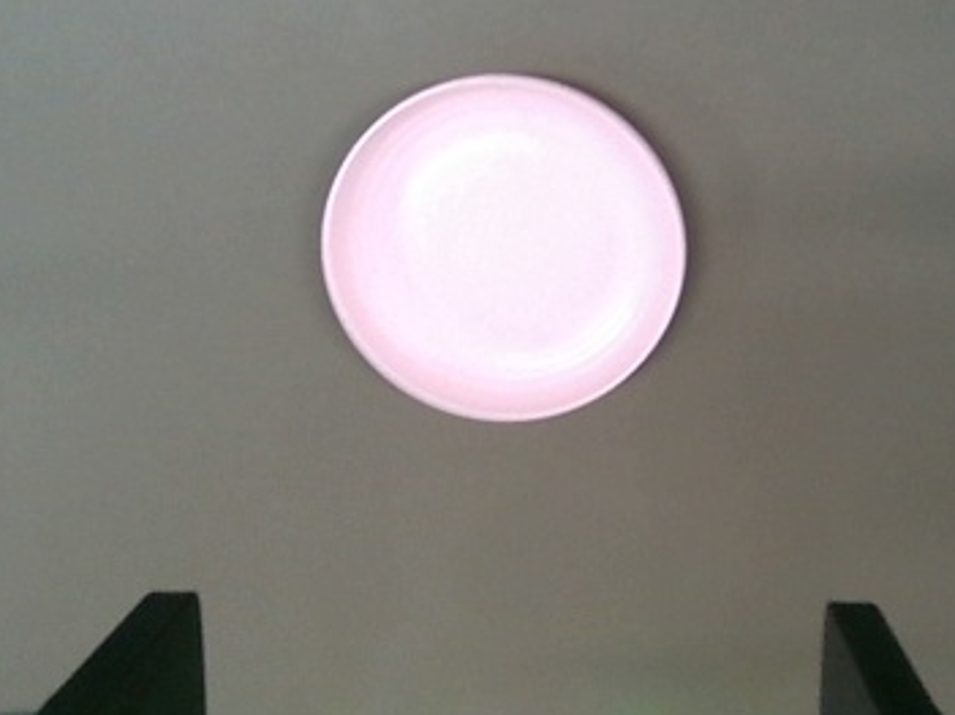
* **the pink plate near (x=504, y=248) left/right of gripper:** left
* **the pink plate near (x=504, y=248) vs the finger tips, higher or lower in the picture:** higher
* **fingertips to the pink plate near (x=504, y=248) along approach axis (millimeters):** 440
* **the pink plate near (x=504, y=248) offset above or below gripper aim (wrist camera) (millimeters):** up 33
